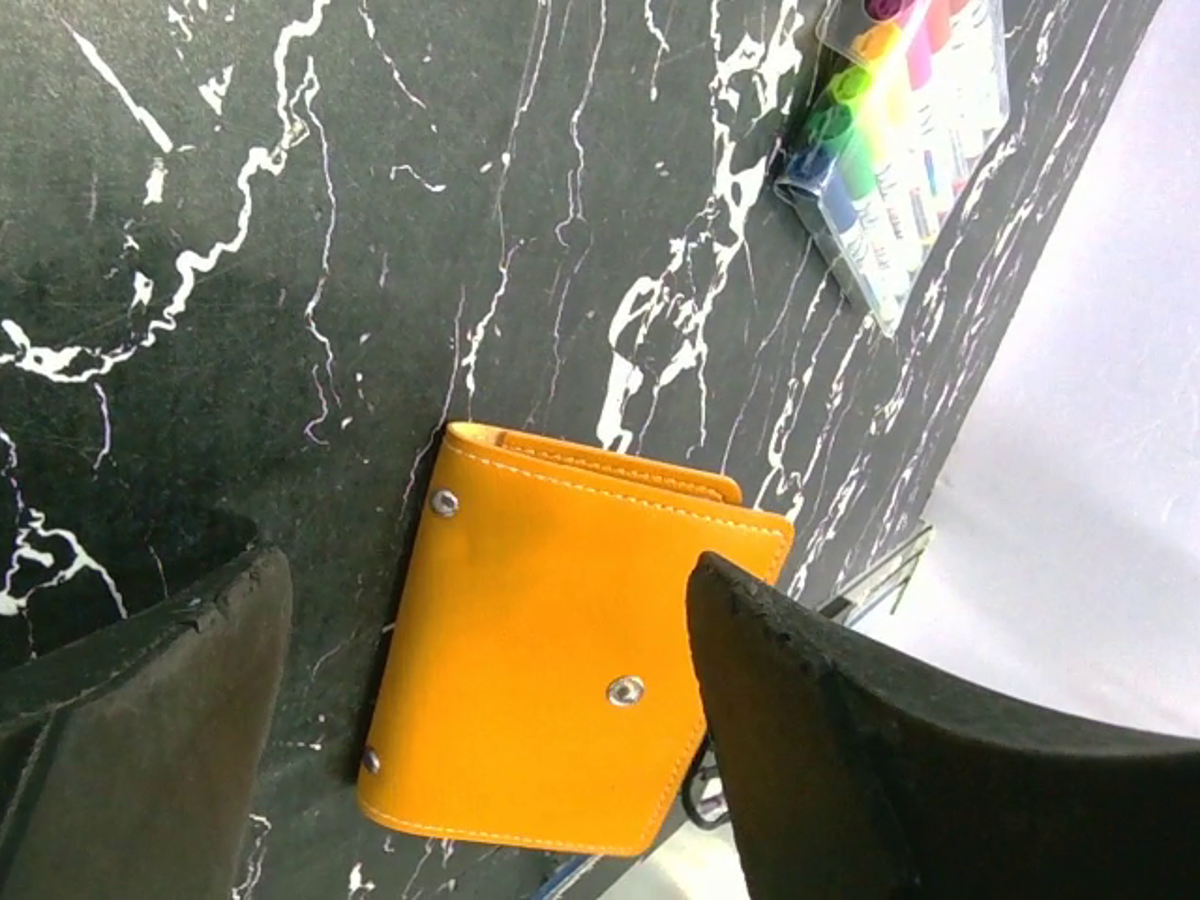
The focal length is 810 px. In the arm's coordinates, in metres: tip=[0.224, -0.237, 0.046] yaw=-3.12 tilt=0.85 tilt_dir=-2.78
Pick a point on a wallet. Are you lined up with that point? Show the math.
Wallet: at (537, 730)
Going straight down, the gripper lands at: (373, 481)
Error right in the image ≈ 0.015 m
Error up in the image ≈ -0.066 m
Image right, in the arm's axes = (cos(yaw), sin(yaw)) = (cos(-3.12), sin(-3.12)) = (-1.000, -0.022)
Image up, in the arm's axes = (-sin(yaw), cos(yaw)) = (0.022, -1.000)
Move = error right × image right + error up × image up = 0.015 × (-1.000, -0.022) + (-0.066) × (0.022, -1.000) = (-0.016, 0.066) m
New position = tip + move = (0.224, -0.237) + (-0.016, 0.066) = (0.208, -0.171) m
Distance to move = √((-0.016)² + 0.066²) = 0.068 m
Lined up (within 0.02 m)? 0.068 ≥ 0.02, so no
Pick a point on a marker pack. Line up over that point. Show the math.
Marker pack: at (906, 120)
Going straight down, the gripper lands at: (373, 481)
Error right in the image ≈ 0.206 m
Error up in the image ≈ 0.040 m
Image right, in the arm's axes = (cos(yaw), sin(yaw)) = (cos(-3.12), sin(-3.12)) = (-1.000, -0.022)
Image up, in the arm's axes = (-sin(yaw), cos(yaw)) = (0.022, -1.000)
Move = error right × image right + error up × image up = 0.206 × (-1.000, -0.022) + 0.040 × (0.022, -1.000) = (-0.205, -0.045) m
New position = tip + move = (0.224, -0.237) + (-0.205, -0.045) = (0.019, -0.282) m
Distance to move = √((-0.205)² + (-0.045)²) = 0.210 m
Lined up to begin with (within 0.02 m)? 0.210 ≥ 0.02, so no
